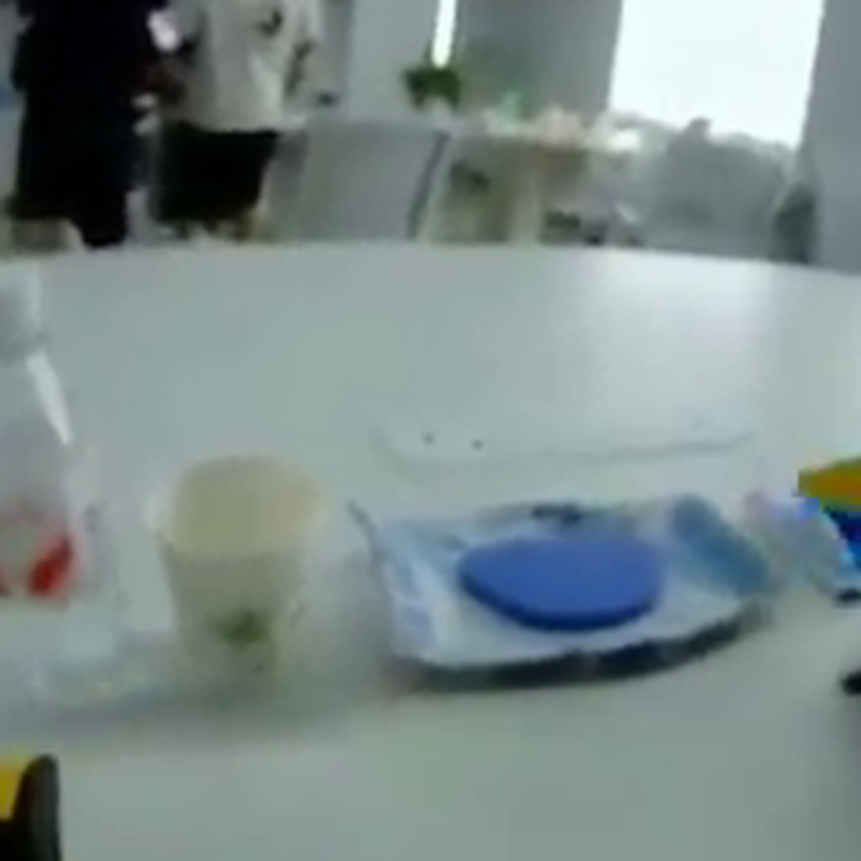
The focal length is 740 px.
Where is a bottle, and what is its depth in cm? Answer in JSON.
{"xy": [29, 488], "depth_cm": 21.6}
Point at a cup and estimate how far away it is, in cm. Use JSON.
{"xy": [232, 523], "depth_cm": 30.1}
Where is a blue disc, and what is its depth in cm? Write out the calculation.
Pixel: (561, 582)
Endpoints: (460, 581), (663, 581)
Size in the image = 663 - 460 = 203 px
Actual size ≈ 10.4 cm
Depth = focal length · actual size / size in the image = 740 · 10.4 / 203 = 37.9 cm
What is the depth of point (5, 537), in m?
0.22
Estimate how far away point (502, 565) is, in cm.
36.9
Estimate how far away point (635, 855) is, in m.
0.24
